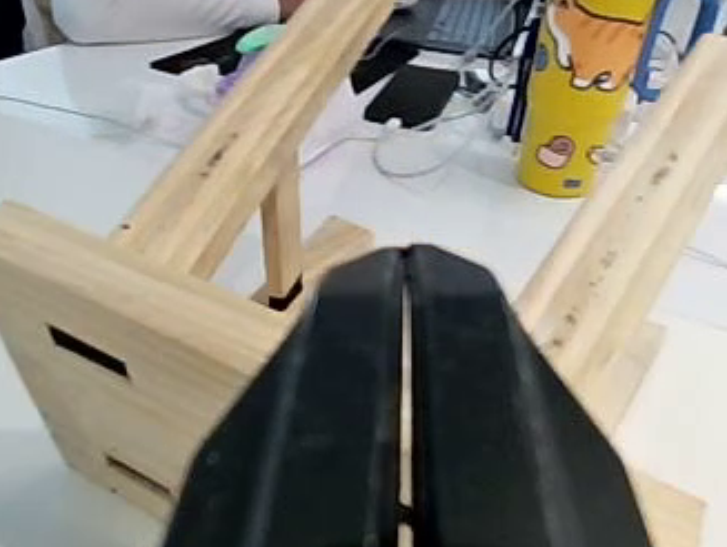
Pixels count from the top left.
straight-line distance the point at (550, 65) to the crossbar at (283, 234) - 0.309 m.
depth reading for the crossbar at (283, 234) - 0.325 m.
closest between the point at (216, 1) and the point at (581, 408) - The point at (581, 408).
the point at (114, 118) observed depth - 0.643 m.
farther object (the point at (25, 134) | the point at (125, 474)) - The point at (25, 134).
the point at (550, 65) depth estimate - 0.523 m.
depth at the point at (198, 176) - 0.237 m.
